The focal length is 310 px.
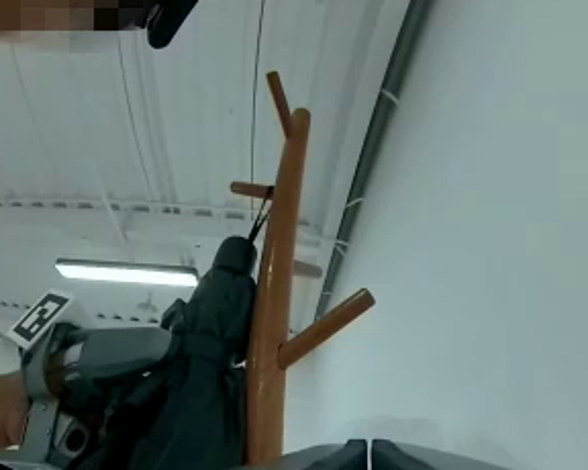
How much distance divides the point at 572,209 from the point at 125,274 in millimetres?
2628

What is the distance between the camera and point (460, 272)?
0.680 m

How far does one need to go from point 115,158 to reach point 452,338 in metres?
2.256

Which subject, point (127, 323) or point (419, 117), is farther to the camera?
point (127, 323)

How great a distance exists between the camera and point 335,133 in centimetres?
181.6

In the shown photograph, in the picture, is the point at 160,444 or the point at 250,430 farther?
the point at 250,430

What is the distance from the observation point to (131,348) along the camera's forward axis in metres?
0.208

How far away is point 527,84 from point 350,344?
160.5 centimetres

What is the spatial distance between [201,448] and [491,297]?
1.955ft

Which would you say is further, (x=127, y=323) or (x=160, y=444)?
(x=127, y=323)

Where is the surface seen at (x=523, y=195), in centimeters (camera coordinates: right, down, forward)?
(42.9, -9.3, 49.0)

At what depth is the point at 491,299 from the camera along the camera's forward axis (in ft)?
1.764

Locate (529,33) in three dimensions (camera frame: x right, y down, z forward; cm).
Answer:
(47.6, -47.1, 50.8)

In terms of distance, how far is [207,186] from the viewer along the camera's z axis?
2.197m

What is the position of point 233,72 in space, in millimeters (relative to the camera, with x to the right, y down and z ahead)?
(-336, -851, 1615)

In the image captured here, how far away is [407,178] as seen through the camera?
3.871ft

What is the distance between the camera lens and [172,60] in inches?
62.28

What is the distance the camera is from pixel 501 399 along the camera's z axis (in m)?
0.433

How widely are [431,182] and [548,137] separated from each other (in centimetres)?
49.7

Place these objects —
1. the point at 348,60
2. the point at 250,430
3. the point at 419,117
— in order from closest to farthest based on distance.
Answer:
the point at 250,430 < the point at 419,117 < the point at 348,60

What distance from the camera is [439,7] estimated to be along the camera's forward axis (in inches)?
41.49

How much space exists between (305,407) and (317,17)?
3.396 metres

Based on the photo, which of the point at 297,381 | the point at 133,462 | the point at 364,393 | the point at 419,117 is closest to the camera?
the point at 133,462
